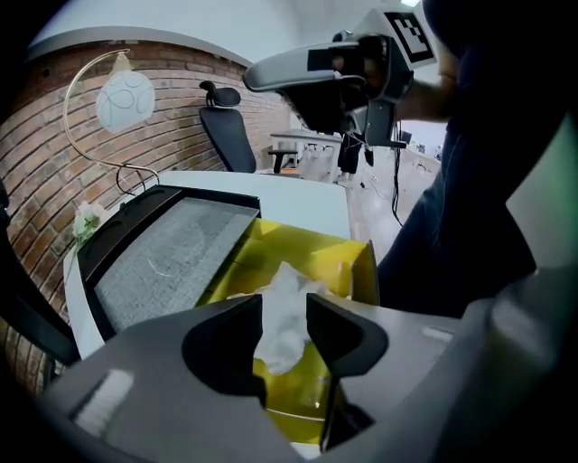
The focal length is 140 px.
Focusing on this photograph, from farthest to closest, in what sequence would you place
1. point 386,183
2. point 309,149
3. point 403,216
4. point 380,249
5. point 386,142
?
point 309,149, point 386,183, point 403,216, point 380,249, point 386,142

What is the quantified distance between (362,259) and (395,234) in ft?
5.705

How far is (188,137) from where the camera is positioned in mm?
595

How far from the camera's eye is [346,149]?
5.895 ft

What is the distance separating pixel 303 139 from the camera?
1.326m

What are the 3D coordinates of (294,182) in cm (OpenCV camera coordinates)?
(2.2, -13.5, 37.0)

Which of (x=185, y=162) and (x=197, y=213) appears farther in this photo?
(x=185, y=162)

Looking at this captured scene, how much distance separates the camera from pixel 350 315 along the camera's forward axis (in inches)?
2.66

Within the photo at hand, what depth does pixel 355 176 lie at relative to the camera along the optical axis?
2.558 meters

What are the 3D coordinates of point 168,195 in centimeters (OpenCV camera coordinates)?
(-19.4, -5.7, 17.8)

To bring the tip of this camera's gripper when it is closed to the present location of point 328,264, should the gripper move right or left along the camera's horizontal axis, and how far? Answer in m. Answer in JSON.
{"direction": "right", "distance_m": 0.049}

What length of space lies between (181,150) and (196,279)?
86.3 cm

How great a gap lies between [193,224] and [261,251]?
9.7 cm

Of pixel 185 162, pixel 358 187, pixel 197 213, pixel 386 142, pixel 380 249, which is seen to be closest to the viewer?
pixel 386 142

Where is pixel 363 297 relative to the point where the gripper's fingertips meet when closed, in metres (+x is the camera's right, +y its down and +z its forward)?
(0.077, 0.021, 0.021)

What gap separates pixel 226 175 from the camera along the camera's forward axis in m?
0.413

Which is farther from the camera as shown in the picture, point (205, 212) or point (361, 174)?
point (361, 174)

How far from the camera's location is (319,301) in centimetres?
9.4

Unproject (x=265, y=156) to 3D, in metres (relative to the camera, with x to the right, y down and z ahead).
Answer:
(-0.276, -0.963, 1.652)

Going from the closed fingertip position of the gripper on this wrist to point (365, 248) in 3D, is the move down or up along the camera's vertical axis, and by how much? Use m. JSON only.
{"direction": "up", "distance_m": 0.031}

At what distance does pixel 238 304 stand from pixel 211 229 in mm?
97

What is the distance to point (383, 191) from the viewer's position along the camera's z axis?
2.189 meters

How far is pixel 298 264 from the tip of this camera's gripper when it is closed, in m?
0.072

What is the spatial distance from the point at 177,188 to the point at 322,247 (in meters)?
0.257

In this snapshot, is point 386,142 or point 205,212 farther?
point 205,212

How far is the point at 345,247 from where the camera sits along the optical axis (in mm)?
166

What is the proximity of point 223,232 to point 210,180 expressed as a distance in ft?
1.136
